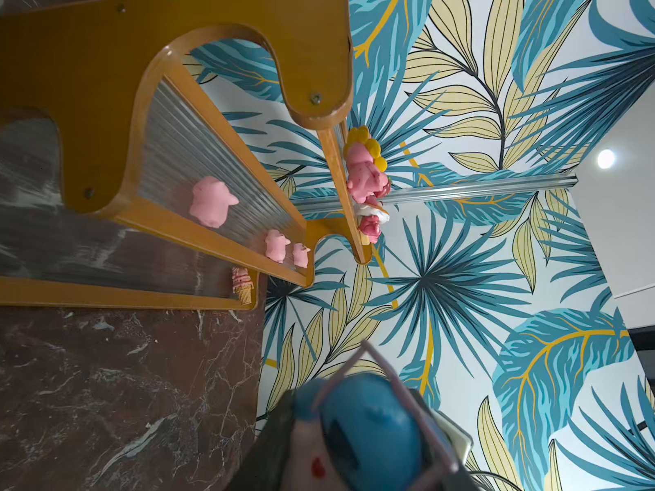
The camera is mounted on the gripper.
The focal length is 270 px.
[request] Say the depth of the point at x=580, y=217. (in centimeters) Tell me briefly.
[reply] About 75.3 cm from the camera.
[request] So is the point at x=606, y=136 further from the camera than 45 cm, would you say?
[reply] yes
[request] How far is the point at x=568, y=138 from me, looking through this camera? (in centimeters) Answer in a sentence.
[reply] The camera is 67.6 cm from the point at x=568, y=138.
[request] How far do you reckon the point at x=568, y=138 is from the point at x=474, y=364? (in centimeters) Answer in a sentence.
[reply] It comes to 60.8 cm.
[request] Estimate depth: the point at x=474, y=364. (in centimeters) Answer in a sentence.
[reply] It's roughly 67.5 cm from the lens.
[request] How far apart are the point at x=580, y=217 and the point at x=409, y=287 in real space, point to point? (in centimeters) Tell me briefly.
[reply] Roughly 54.7 cm in a straight line.
